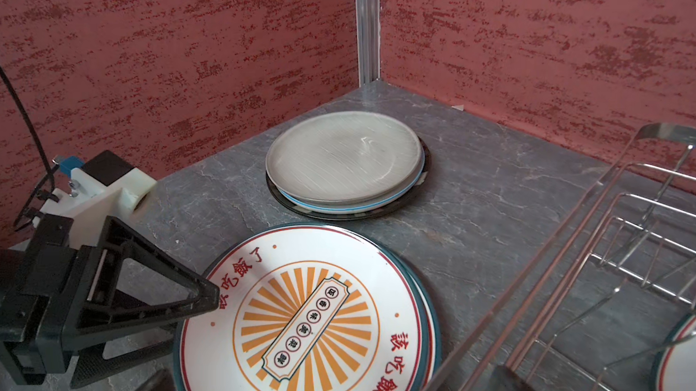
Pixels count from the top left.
**Would shifting the grey plate at (x=345, y=158) to the right be the way to align it with the stationary gripper?
(A) Yes (B) No**
B

**For reaching the grey plate at (x=345, y=158), does the rack at (x=646, y=246) go up or down in the picture?
(A) down (B) up**
B

**Determine whether the rack at (x=646, y=246) must be displaced right or left in the image frame to align with the gripper.
(A) right (B) left**
B

